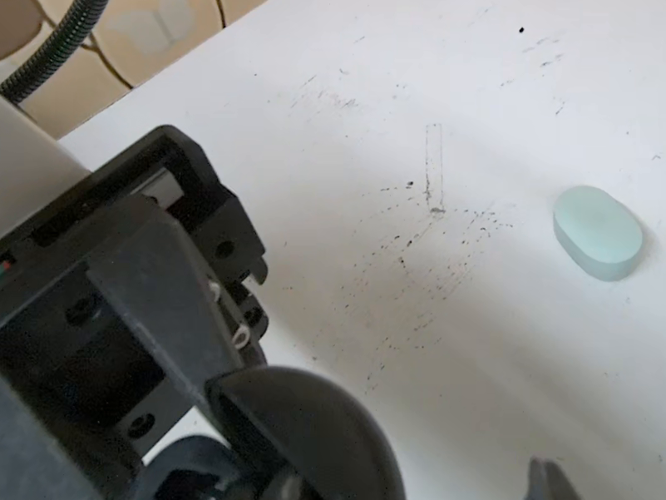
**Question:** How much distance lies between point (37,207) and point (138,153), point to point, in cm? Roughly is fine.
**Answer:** 3

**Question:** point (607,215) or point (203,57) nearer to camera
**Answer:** point (607,215)

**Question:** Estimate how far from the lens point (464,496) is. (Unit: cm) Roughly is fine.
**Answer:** 30

